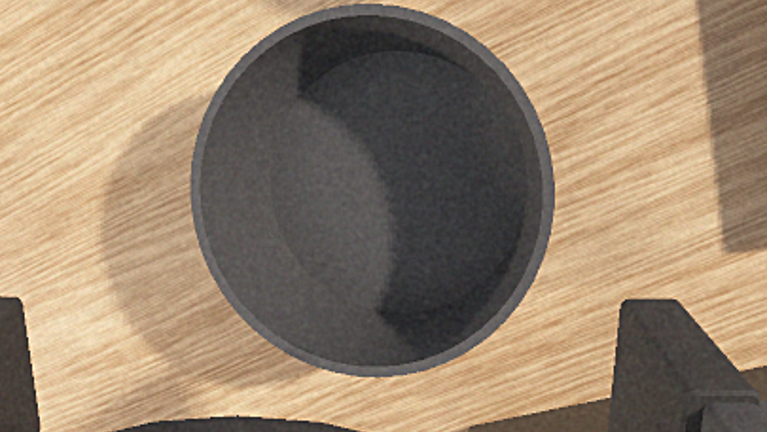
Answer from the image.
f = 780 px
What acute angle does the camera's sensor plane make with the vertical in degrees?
roughly 76°
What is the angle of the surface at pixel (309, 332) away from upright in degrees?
roughly 5°
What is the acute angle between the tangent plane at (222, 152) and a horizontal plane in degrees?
roughly 85°
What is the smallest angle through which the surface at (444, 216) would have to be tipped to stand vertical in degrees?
roughly 90°
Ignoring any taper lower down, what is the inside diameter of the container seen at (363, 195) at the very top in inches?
roughly 3.6 inches
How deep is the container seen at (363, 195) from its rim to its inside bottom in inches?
roughly 1.6 inches
